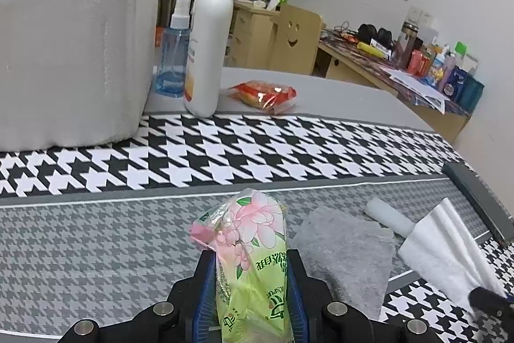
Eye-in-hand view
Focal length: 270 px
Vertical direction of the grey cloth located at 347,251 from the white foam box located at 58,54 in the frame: down
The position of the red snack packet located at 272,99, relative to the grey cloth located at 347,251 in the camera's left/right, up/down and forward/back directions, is 2.9 centimeters left, 14.5 centimeters up and 16.9 centimeters forward.
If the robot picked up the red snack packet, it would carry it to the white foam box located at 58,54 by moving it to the left in the frame.
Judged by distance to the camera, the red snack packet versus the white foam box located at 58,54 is farther.
